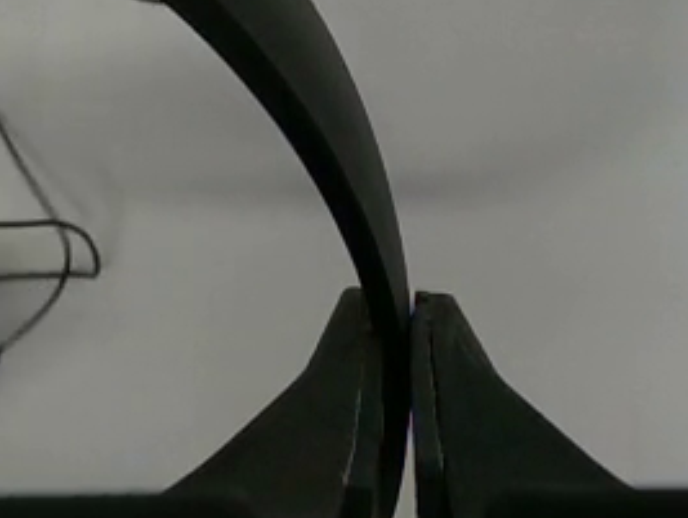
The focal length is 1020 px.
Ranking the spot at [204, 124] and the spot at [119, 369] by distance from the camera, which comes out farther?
the spot at [119, 369]
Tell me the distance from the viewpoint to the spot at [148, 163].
16.7 in
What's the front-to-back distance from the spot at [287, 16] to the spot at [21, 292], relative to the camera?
14.6 in
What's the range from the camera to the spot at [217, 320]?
17.7 in
